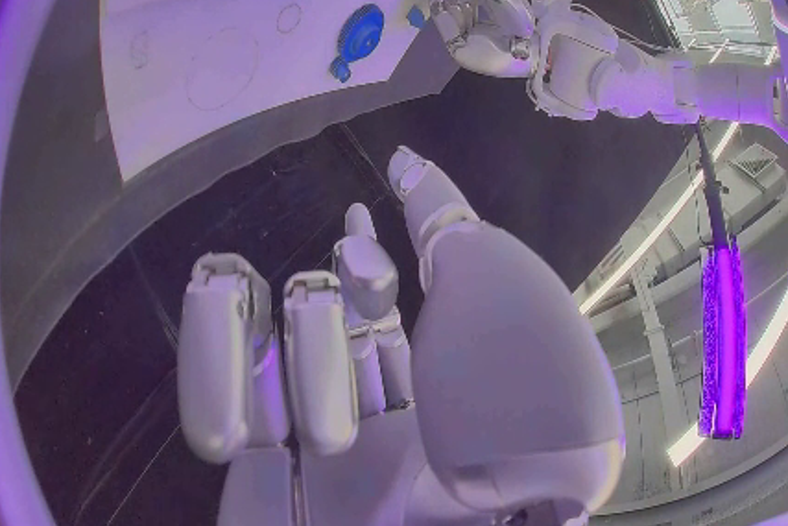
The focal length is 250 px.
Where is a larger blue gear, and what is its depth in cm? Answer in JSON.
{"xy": [362, 30], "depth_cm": 21.7}
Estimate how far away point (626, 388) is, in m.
2.023
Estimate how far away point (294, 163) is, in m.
0.768
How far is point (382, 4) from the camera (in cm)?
22.5
